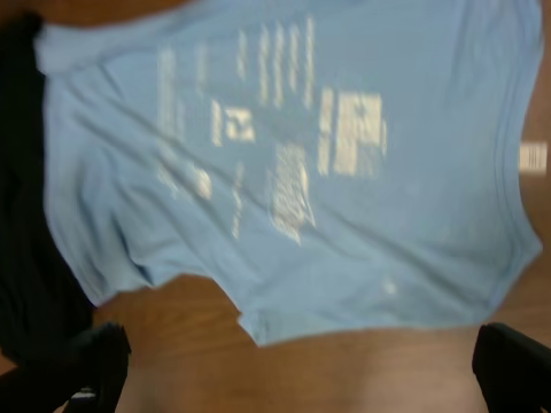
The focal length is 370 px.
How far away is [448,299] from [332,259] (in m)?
0.135

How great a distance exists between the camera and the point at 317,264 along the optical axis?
1.484 ft

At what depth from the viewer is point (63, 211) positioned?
630mm

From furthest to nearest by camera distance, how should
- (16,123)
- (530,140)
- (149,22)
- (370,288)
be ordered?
(16,123)
(149,22)
(370,288)
(530,140)

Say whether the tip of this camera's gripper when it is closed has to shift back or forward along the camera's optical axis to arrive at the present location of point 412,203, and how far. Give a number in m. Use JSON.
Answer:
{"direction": "forward", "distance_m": 0.302}

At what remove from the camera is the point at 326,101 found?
0.433m

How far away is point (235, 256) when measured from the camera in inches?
19.95

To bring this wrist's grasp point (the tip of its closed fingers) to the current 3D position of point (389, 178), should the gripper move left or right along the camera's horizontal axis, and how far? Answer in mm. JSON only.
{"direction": "right", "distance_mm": 121}

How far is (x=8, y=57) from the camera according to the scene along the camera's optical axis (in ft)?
2.186

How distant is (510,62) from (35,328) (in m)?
0.828

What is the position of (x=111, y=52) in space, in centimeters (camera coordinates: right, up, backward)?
(-25.0, 23.8, -58.7)

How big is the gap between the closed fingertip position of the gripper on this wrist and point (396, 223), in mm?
337

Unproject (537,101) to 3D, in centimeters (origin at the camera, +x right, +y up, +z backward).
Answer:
(25.1, 10.0, -33.6)

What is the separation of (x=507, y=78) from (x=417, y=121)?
0.093 meters

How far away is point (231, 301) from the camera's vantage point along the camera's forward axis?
0.517 m

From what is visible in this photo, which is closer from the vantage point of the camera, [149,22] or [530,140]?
[530,140]

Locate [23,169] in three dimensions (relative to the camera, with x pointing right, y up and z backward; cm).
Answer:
(-43.1, 6.4, -66.5)

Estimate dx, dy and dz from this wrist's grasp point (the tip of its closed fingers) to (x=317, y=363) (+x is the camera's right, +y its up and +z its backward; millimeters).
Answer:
(47, -161, -368)

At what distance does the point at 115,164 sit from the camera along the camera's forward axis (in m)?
0.598

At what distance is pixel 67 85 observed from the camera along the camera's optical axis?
0.638 m

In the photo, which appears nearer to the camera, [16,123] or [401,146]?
[401,146]

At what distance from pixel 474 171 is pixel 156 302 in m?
0.475

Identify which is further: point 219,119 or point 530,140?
point 219,119

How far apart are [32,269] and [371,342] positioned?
593mm

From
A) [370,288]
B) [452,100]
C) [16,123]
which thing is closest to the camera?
[452,100]

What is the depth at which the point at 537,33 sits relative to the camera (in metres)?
0.332

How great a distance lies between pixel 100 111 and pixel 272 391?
0.494 m
